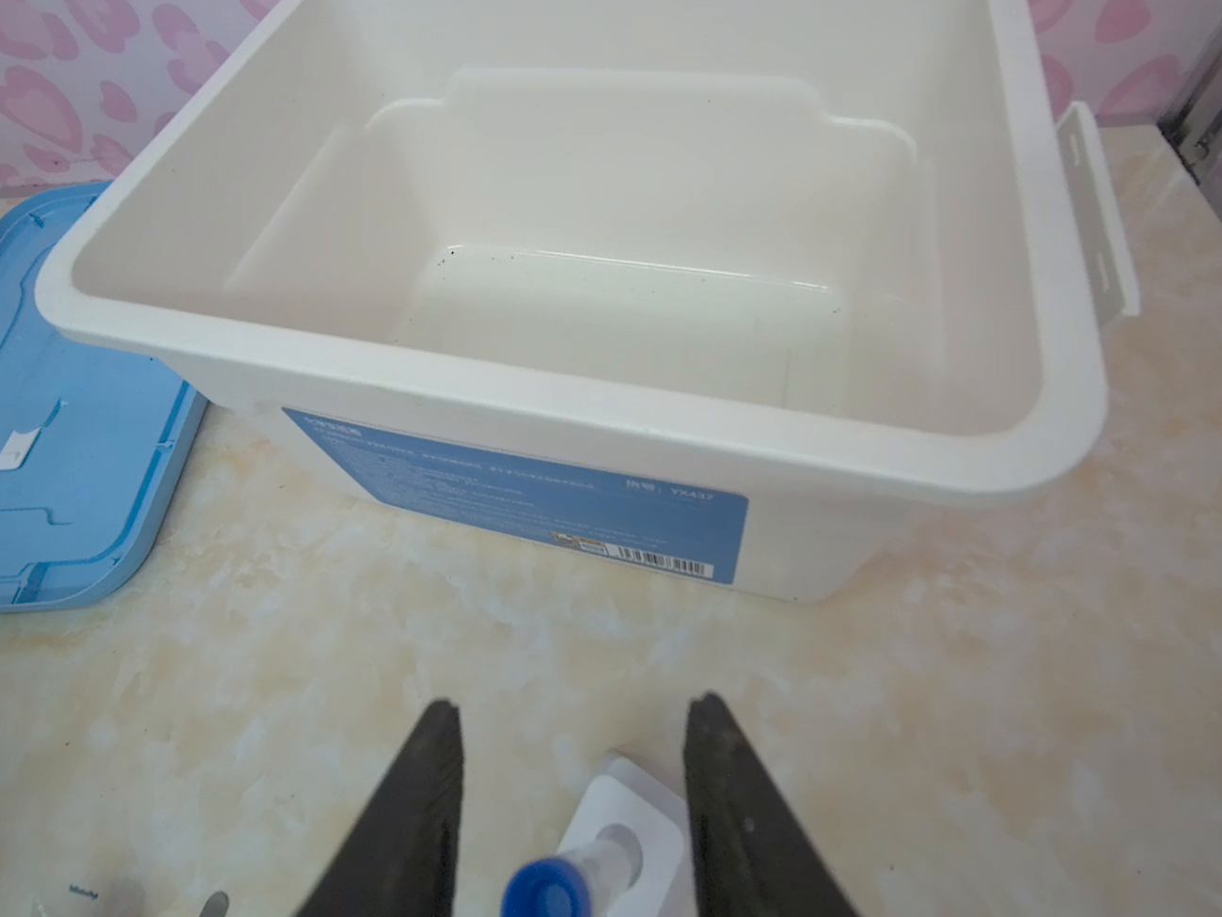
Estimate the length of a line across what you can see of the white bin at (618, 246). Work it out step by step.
Actual size ~ 34.8 cm
Edges: (37, 289), (1128, 267)
Size in the image = sqrt((1128 - 37)**2 + (289 - 267)**2) = 1091 px
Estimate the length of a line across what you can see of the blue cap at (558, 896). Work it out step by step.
Actual size ~ 1.6 cm
Edges: (504, 896), (589, 896)
Size in the image = 589 - 504 = 85 px
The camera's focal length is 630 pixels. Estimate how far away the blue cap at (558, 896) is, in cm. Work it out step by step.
Distance from the camera = focal length * actual size / size in the image = 630 * 1.6 / 85 = 11.9 cm
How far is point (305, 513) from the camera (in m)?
0.354
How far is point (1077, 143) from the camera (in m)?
0.218
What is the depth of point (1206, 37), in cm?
41.4
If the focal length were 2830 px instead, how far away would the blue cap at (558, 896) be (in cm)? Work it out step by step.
Distance from the camera = focal length * actual size / size in the image = 2830 * 1.6 / 85 = 53.3 cm
